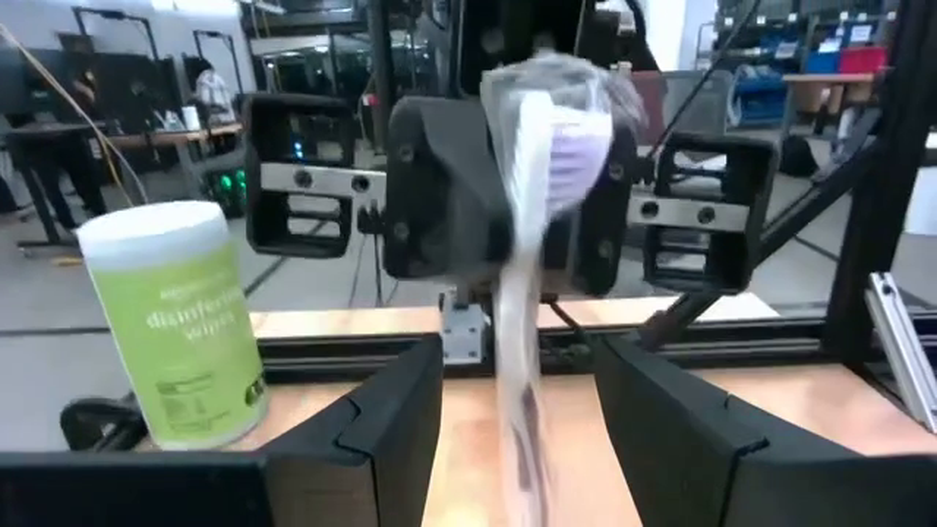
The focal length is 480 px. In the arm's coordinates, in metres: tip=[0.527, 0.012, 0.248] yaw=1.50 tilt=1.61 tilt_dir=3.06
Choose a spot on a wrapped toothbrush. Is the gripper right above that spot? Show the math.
Wrapped toothbrush: pixel (516, 315)
Spot straight below the gripper: (516, 350)
Gap right in the image ≈ 0.000 m
Gap up in the image ≈ -0.002 m
Image right, in the arm's axes = (cos(yaw), sin(yaw)) = (cos(1.50), sin(1.50)) = (0.071, 0.997)
Image up, in the arm's axes = (-sin(yaw), cos(yaw)) = (-0.997, 0.071)
Move = gap right × image right + gap up × image up = 0.000 × (0.071, 0.997) + (-0.002) × (-0.997, 0.071) = (0.002, 0.000) m
Target = tip + move = (0.527, 0.012) + (0.002, 0.000) = (0.529, 0.012) m
Length of the move = √(0.002² + 0.000²) = 0.002 m
Lined up (within 0.02 m)? 0.002 < 0.02, so yes
